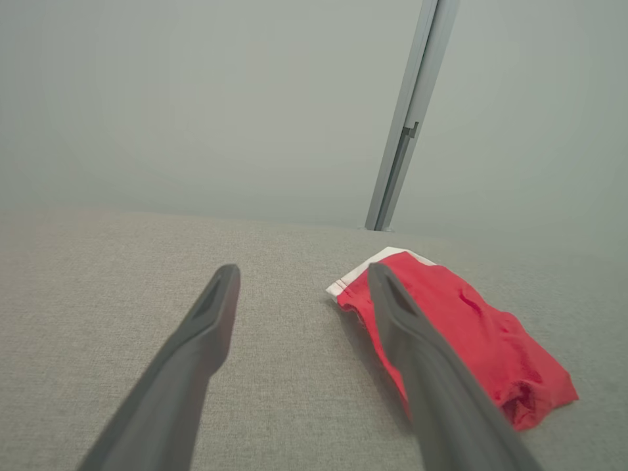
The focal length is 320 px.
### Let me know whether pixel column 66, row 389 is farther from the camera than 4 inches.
Yes

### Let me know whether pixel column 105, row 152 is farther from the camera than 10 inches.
Yes

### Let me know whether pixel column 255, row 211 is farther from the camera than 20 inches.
Yes

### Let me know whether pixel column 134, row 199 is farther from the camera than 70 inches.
No

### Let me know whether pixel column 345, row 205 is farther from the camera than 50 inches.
No

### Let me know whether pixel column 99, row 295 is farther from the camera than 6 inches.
Yes

